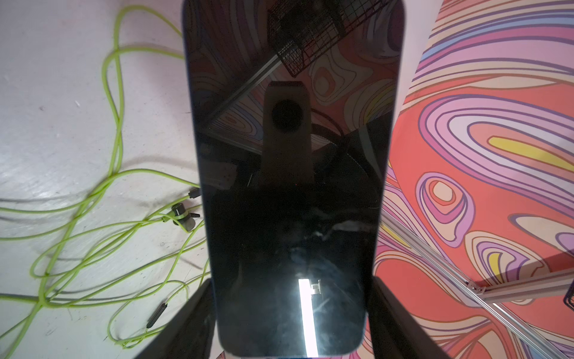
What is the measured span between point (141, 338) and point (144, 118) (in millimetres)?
288

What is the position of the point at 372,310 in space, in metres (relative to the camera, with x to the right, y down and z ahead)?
(0.036, 0.054, 0.086)

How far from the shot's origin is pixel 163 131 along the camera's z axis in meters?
0.140

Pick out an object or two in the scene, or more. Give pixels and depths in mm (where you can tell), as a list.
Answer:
- phones (285, 186)
- wired earphones (118, 124): 120 mm

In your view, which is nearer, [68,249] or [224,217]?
[224,217]

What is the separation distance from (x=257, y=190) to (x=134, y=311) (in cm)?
26.1

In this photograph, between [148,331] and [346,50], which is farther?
[148,331]

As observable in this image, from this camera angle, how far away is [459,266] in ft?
2.209

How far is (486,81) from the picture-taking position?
14.41 inches

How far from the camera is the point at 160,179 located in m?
0.158

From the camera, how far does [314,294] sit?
0.084 m

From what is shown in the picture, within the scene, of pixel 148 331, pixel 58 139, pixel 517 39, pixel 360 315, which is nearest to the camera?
pixel 360 315

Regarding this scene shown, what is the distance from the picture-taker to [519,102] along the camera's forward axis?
35.1 cm

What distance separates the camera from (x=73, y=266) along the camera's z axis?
14.9 cm

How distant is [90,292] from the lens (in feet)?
0.563

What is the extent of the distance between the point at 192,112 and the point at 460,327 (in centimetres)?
91.1

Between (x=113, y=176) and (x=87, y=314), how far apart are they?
0.145m

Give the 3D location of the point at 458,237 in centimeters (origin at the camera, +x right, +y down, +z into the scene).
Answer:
(52.4, 17.7, 61.6)
